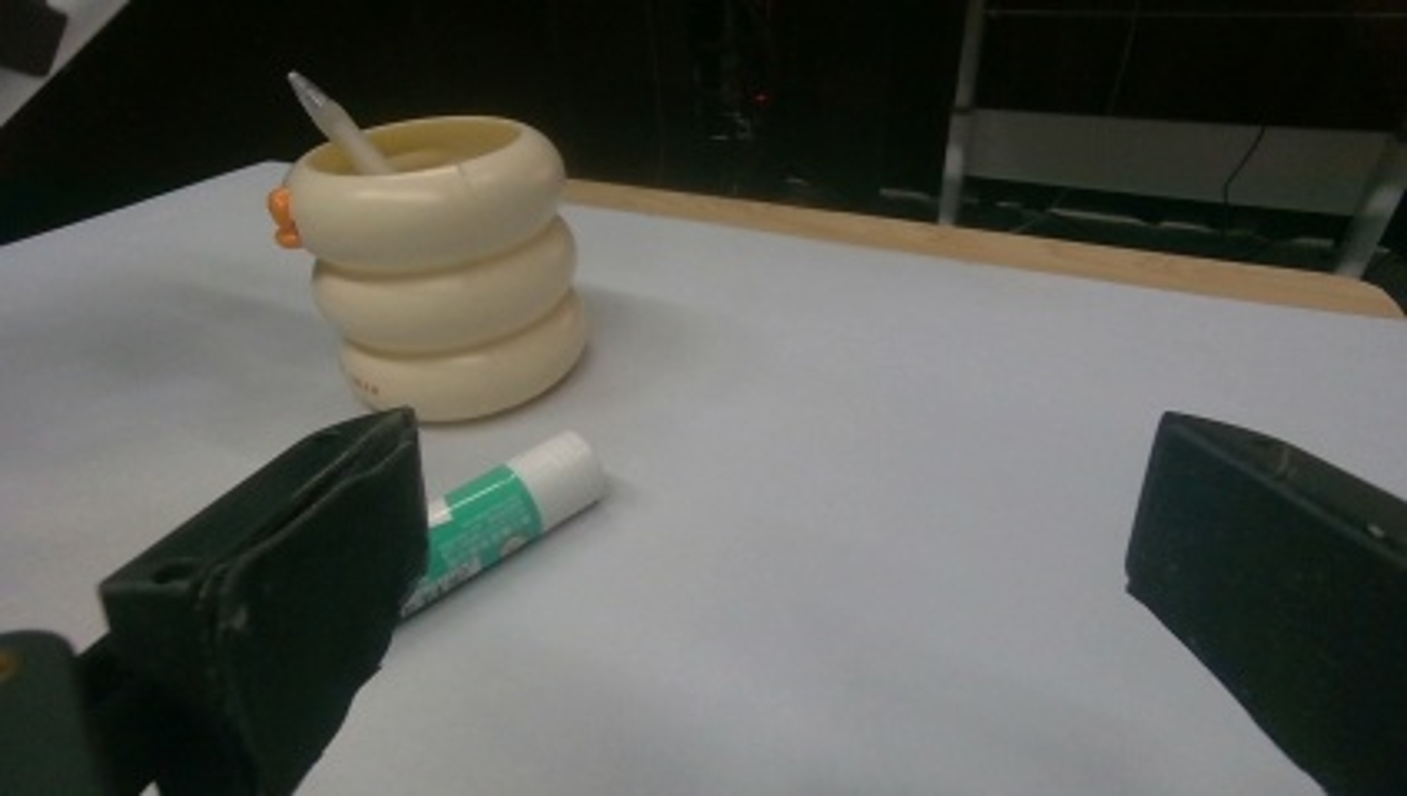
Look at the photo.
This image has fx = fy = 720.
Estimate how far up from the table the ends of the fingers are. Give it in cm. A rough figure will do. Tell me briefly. The drop is 10 cm.
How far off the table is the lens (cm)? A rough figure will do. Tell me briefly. It's 17 cm up.
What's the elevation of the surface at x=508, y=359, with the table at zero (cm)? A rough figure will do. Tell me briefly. It's 3 cm up.
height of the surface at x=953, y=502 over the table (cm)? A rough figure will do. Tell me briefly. It's 0 cm up.
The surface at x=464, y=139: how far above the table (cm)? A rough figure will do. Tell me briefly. Its height is 9 cm.
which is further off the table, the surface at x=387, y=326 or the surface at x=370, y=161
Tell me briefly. The surface at x=370, y=161 is higher.
